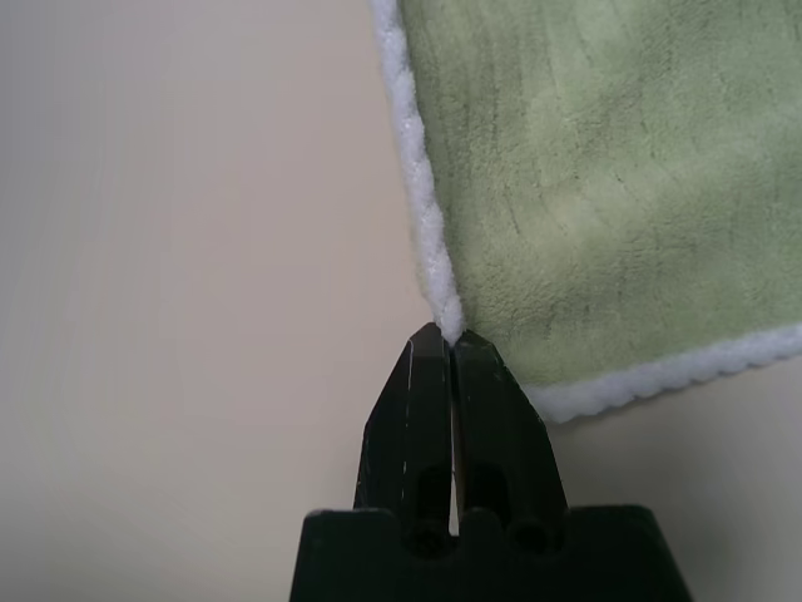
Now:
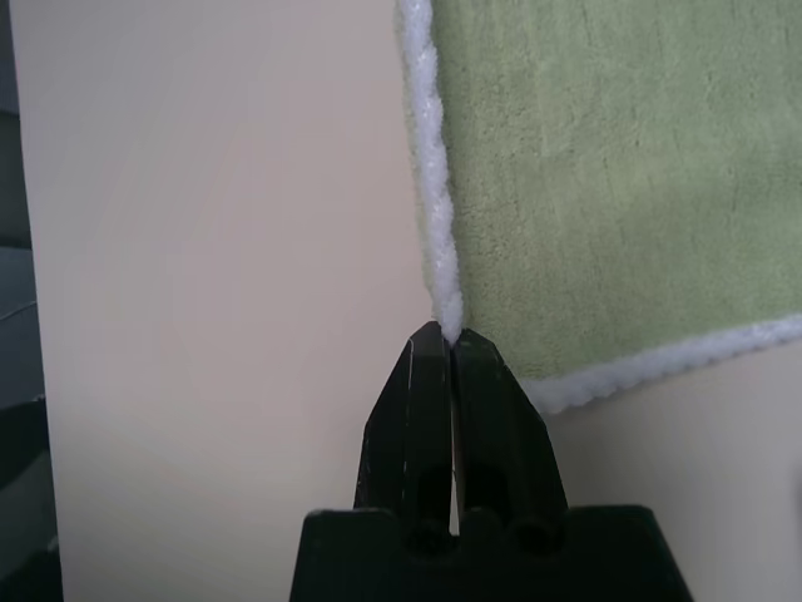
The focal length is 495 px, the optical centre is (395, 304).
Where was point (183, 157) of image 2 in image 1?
[102, 313]
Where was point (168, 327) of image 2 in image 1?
[107, 492]
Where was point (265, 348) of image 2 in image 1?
[210, 495]
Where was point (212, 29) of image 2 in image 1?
[114, 186]
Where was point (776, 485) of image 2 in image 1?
out of view
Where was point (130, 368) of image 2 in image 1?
[73, 544]
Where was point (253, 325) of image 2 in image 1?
[195, 472]
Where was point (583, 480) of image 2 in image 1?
hidden
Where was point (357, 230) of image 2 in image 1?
[285, 352]
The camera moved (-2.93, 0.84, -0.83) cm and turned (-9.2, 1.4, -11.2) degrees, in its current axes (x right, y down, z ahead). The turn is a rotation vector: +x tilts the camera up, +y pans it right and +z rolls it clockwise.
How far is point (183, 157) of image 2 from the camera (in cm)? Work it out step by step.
Match in image 1: (102, 313)
Lens distortion: small
Without the rotation = (102, 313) rotated by (9.2, -1.4, 11.2) degrees = (91, 172)
Shift in x = 91 − 183 = -92 px
Pixels from centre = 91 − 395 = -304 px
Depth = (focal length × move right − pixels from centre × move ahead) / shift = (495 × (-2.93) − (-304) × (-0.83)) / (-92) = (-1450.35 − 252.32) / (-92) = -1702.67 / (-92) = 18.5 cm
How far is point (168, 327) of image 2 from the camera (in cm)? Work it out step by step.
Match in image 1: (107, 492)
Lens distortion: small
Without the rotation = (107, 492) rotated by (9.2, -1.4, 11.2) degrees = (79, 350)
Shift in x = 79 − 168 = -89 px
Pixels from centre = 79 − 395 = -316 px
Depth = (focal length × move right − pixels from centre × move ahead) / shift = (495 × (-2.93) − (-316) × (-0.83)) / (-89) = (-1450.35 − 262.28) / (-89) = -1712.63 / (-89) = 19.2 cm
